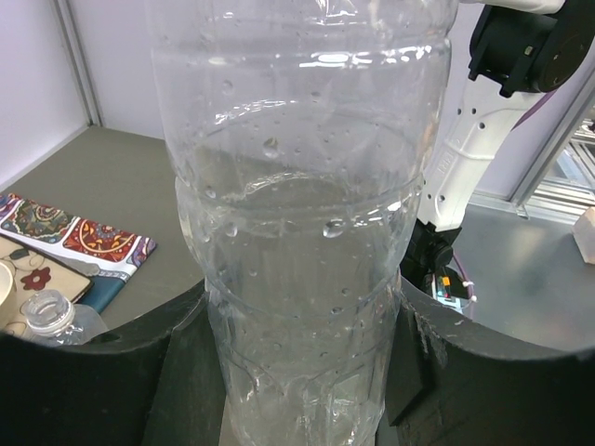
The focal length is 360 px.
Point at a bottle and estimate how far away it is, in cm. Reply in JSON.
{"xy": [57, 322], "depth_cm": 28.5}
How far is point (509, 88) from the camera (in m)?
0.361
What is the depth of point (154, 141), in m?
0.841
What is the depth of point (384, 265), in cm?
10.1
